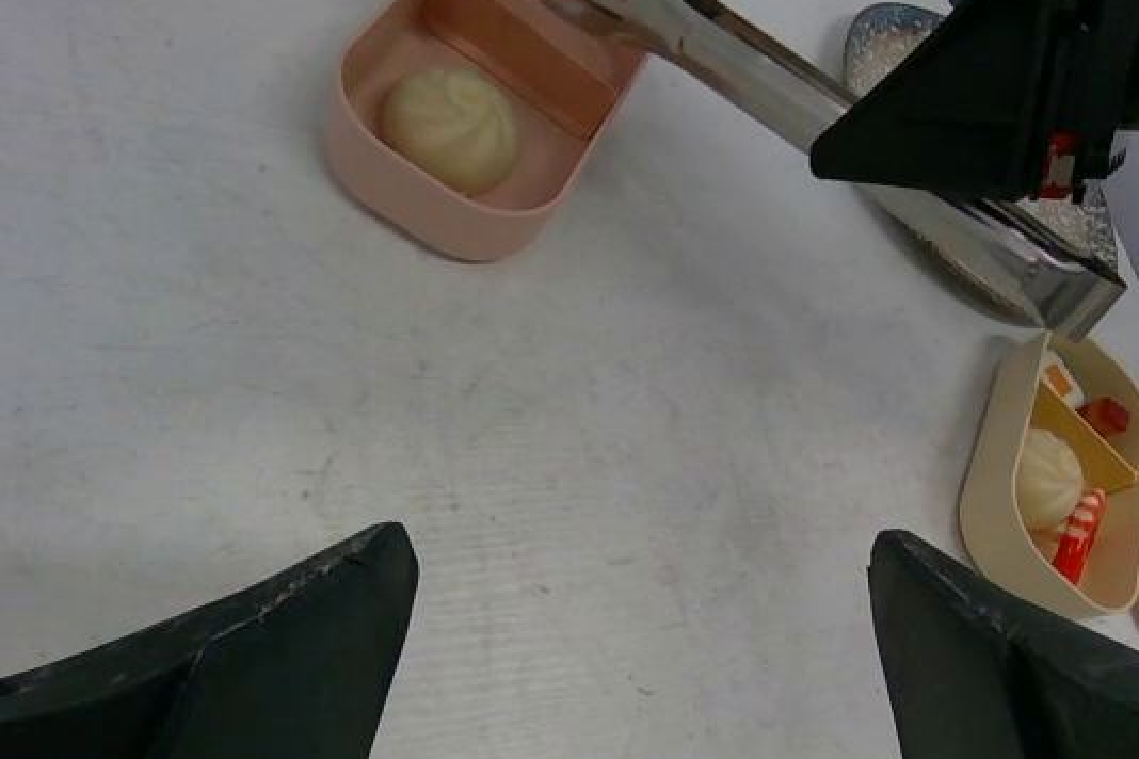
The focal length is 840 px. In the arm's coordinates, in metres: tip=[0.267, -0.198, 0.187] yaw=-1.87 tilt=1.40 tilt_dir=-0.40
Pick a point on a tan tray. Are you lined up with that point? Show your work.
Tan tray: at (997, 540)
Spot straight below the gripper: (383, 708)
Offset right in the image ≈ 0.290 m
Offset up in the image ≈ 0.109 m
Image right, in the arm's axes = (cos(yaw), sin(yaw)) = (cos(-1.87), sin(-1.87)) = (-0.295, -0.956)
Image up, in the arm's axes = (-sin(yaw), cos(yaw)) = (0.956, -0.295)
Move = offset right × image right + offset up × image up = 0.290 × (-0.295, -0.956) + 0.109 × (0.956, -0.295) = (0.019, -0.309) m
Target = tip + move = (0.267, -0.198) + (0.019, -0.309) = (0.286, -0.507) m
Distance to move = √(0.019² + (-0.309)²) = 0.310 m
Lined up (within 0.02 m)? 0.310 ≥ 0.02, so no
